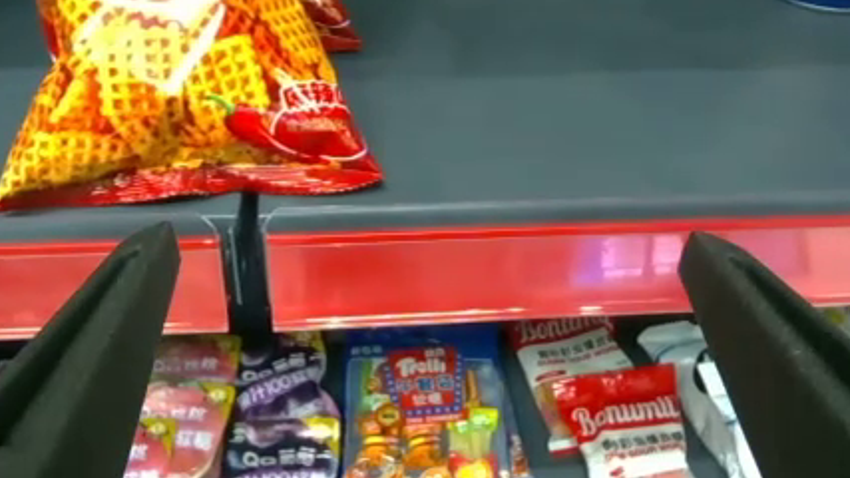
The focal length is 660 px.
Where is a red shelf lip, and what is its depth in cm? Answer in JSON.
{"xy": [436, 275], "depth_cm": 26.2}
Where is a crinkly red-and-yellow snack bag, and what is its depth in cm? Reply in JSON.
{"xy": [190, 106], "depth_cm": 23.9}
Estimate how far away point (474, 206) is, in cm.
26.5
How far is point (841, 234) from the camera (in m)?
0.267
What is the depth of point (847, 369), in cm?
8.9
